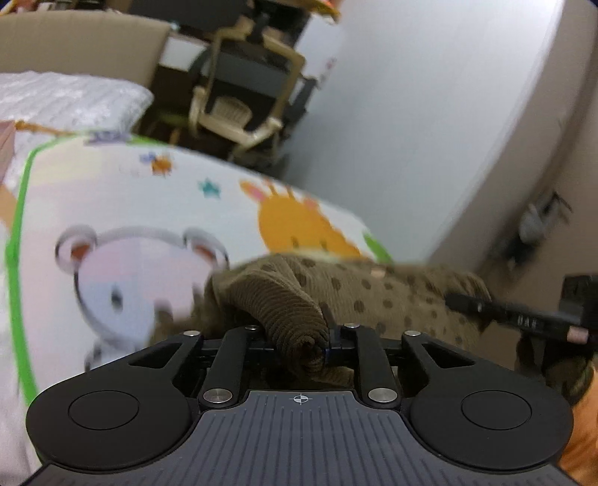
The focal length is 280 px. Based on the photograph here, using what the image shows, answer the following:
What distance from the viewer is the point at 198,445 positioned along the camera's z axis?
0.044 metres

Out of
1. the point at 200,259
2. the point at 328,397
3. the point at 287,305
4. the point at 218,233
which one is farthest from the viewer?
the point at 218,233

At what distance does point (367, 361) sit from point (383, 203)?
3.420 ft

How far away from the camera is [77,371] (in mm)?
149

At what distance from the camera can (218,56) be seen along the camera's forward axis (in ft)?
3.465

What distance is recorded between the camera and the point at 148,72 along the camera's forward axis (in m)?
0.978

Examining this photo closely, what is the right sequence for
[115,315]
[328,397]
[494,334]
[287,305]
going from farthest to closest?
1. [494,334]
2. [115,315]
3. [287,305]
4. [328,397]

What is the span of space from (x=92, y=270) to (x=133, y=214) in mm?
117

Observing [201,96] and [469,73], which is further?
[201,96]

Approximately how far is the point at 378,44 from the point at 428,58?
362mm

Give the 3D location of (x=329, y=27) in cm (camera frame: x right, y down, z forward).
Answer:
(18.1, -133.7, 130.9)

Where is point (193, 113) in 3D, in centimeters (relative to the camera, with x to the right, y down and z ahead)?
(-50.8, -63.8, 115.7)

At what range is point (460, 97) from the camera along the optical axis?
752 mm

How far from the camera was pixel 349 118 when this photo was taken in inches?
48.86

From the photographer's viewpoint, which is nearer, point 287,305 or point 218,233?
point 287,305

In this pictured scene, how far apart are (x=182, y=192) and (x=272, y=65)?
105.2 centimetres

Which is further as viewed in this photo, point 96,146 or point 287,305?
point 96,146

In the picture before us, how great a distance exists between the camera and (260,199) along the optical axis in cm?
50.8

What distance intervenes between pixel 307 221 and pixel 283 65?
1.023 m

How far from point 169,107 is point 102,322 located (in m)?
1.573

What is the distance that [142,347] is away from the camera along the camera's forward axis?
0.669ft

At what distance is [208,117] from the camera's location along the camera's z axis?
3.799 ft

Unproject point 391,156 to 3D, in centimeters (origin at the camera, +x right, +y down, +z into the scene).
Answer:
(36.1, -36.1, 102.0)
